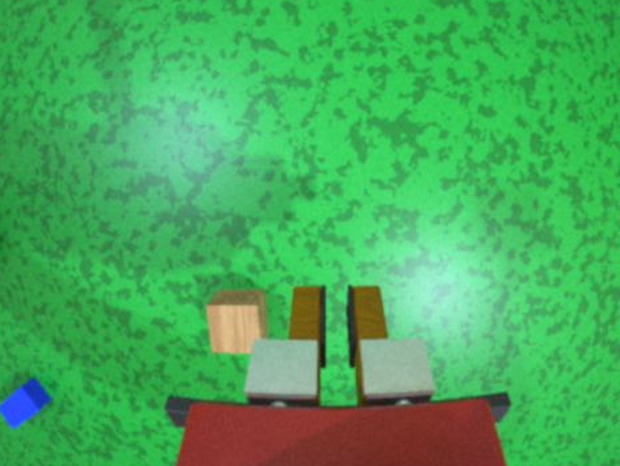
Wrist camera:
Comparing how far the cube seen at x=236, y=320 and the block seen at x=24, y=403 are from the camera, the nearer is the cube.
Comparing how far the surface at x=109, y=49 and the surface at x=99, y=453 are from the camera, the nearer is the surface at x=109, y=49.
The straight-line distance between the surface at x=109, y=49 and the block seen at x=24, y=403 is 32cm.
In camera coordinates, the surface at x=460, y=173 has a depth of 24cm.
